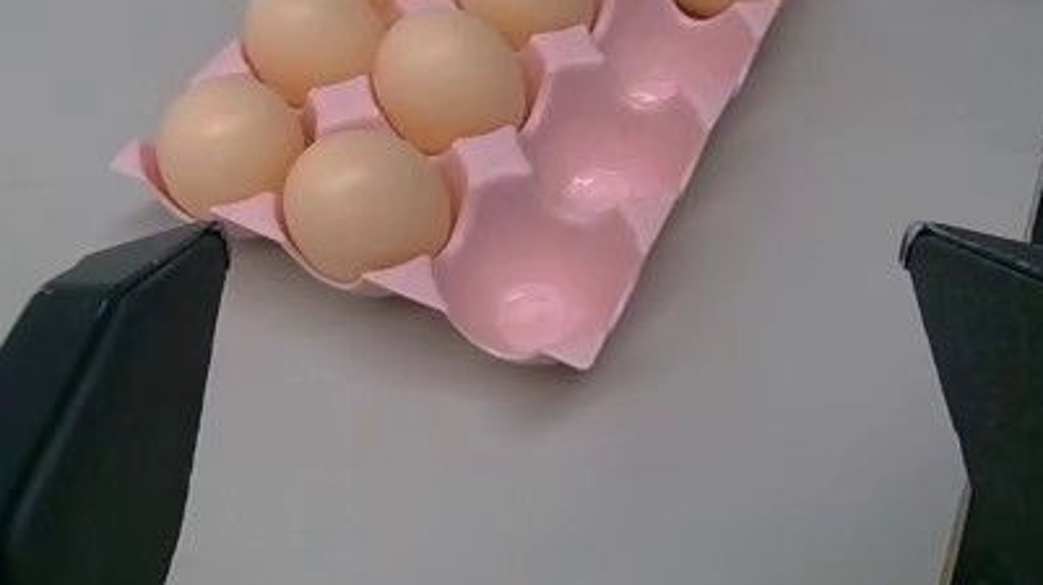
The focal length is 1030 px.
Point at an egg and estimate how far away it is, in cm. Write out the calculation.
Position in the image: (370, 209)
Edge pixels: (286, 227), (439, 175)
Size in pixels = √((439 − 286)² + (227 − 175)²) = 162 px
Actual size ≈ 3.9 cm
Distance = focal length × actual size ÷ size in pixels = 1030 × 3.9 ÷ 162 = 24.8 cm
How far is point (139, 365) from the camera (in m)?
0.077
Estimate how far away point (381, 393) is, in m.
0.248
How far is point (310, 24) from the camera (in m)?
0.280
